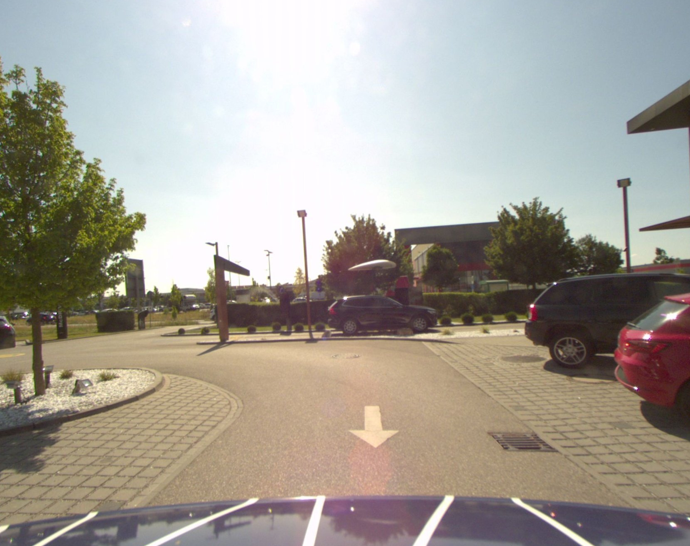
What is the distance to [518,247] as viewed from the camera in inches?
886

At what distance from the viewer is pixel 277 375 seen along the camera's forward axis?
8271 mm

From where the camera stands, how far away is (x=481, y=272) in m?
65.9

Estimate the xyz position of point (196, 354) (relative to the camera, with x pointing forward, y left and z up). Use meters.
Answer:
(11.98, 4.89, -2.68)

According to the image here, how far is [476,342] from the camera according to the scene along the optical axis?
38.3 feet

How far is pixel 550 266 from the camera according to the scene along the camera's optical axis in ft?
70.0

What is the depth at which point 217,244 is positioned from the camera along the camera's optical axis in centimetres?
2637

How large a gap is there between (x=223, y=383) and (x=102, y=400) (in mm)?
2257

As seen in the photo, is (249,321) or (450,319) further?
(249,321)

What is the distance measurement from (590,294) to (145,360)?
37.4ft

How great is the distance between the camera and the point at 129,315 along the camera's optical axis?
24.5 meters

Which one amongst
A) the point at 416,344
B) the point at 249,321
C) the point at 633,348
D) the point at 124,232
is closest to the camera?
the point at 633,348

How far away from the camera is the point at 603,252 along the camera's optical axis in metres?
51.9

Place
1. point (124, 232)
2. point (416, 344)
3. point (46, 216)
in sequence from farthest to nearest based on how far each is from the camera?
point (416, 344) → point (124, 232) → point (46, 216)

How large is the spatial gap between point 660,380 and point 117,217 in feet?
25.9

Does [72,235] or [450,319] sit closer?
[72,235]

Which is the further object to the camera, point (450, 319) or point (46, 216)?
point (450, 319)

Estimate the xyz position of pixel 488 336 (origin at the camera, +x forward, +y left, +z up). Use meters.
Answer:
(12.87, -4.76, -2.15)

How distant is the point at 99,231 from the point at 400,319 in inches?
470

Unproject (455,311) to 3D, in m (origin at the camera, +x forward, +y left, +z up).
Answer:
(23.33, -6.58, -2.39)

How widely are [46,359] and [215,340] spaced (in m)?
6.33

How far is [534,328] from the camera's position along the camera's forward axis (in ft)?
24.5

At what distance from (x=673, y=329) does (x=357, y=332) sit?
471 inches
